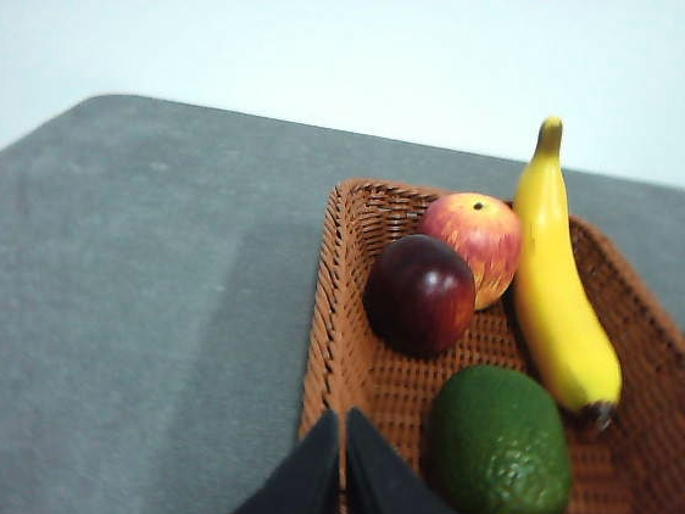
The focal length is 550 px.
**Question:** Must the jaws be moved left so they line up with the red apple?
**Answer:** no

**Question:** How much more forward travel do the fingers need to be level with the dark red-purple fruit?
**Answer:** 172 millimeters

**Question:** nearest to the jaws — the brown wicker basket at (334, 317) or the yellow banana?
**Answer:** the brown wicker basket

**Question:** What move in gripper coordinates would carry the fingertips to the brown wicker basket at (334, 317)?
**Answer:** left by 5 millimeters, then down by 28 millimeters, then forward by 129 millimeters

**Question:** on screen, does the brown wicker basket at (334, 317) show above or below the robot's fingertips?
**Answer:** above

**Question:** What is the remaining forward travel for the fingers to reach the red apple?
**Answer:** 223 millimeters

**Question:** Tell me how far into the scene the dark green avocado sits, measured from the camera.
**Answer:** 211 millimeters

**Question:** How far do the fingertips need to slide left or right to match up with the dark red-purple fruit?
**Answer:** right by 40 millimeters

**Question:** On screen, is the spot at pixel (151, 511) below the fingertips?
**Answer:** yes

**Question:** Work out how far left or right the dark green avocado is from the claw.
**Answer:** right by 58 millimeters

